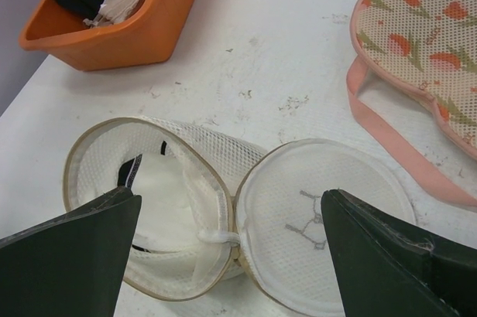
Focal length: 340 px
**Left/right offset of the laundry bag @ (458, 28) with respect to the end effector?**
right: 224 millimetres

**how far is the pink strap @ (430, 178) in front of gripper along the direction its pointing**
96 millimetres

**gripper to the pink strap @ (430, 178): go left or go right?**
right

